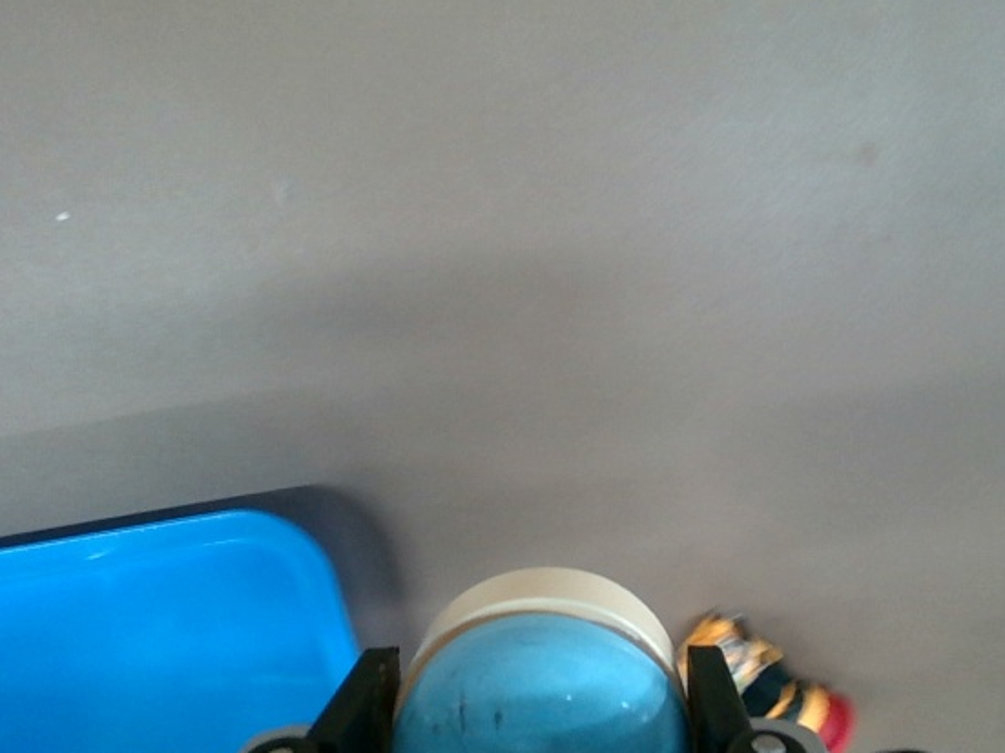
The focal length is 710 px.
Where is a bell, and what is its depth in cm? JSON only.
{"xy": [542, 726], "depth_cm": 12.0}
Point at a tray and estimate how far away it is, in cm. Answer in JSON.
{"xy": [165, 653], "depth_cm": 33.6}
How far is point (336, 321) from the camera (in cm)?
29.9
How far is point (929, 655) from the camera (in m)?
0.34
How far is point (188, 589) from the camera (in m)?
0.33
